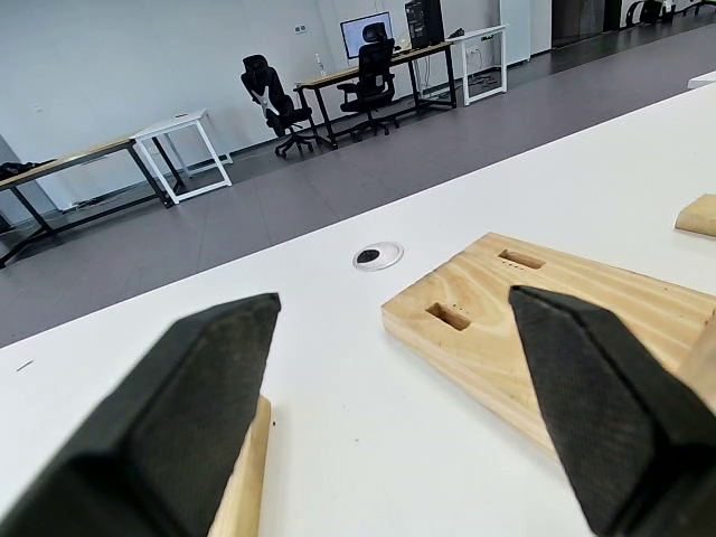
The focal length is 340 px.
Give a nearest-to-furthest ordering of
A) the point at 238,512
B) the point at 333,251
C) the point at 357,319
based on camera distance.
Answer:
the point at 238,512 < the point at 357,319 < the point at 333,251

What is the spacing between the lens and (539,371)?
82 mm

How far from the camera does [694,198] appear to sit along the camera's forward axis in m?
0.332

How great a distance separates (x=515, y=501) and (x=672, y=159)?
17.72 inches

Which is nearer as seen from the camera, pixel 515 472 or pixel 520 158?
pixel 515 472

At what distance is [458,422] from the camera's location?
199 millimetres

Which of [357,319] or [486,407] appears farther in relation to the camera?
[357,319]

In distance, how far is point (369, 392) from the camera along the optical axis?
0.753ft

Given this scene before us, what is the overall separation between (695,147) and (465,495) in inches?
19.97

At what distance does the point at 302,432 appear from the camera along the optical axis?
218mm

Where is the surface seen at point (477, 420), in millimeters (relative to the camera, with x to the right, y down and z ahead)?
(59, 78, 197)

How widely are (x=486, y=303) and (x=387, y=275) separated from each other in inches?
4.80

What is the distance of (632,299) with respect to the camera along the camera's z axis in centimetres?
20.6

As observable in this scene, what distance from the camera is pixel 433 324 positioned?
0.232m

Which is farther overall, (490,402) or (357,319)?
(357,319)

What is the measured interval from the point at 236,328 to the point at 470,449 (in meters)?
0.160

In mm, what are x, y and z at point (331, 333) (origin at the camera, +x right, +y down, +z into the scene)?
(-38, 40, 284)

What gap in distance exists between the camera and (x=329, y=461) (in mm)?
199

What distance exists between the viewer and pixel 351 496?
0.596 ft

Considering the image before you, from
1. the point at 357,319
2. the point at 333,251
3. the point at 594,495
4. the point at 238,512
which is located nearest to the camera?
the point at 594,495

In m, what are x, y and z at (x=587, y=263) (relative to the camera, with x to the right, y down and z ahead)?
(0.149, -0.016, 0.240)

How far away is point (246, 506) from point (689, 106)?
74.5 centimetres

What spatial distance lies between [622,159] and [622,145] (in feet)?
0.141
